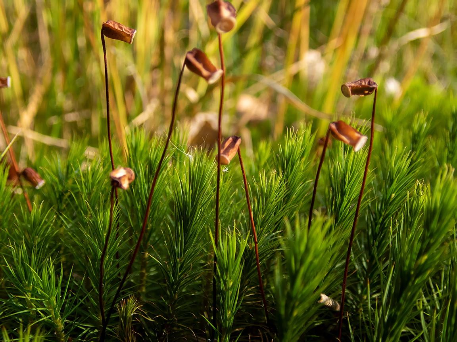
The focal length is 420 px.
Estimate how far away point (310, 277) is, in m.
0.05
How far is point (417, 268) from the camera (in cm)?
4.8
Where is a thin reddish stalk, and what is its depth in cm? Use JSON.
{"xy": [108, 114], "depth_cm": 5.6}
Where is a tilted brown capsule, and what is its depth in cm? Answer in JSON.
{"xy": [202, 65], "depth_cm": 4.7}
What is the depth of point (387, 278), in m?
0.05
